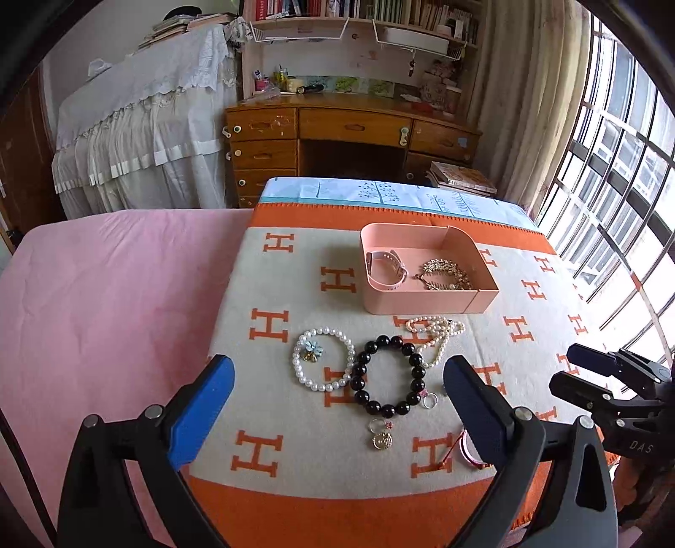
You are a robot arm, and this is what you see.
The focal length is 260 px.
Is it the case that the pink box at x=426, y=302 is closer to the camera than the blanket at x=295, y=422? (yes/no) no
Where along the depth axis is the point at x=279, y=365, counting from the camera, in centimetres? about 26.8 cm
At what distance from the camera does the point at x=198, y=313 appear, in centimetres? about 45.0 cm
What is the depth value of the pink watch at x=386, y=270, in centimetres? about 36.3 cm
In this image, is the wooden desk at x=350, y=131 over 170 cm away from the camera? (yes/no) no
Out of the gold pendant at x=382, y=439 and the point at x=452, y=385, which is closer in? the point at x=452, y=385
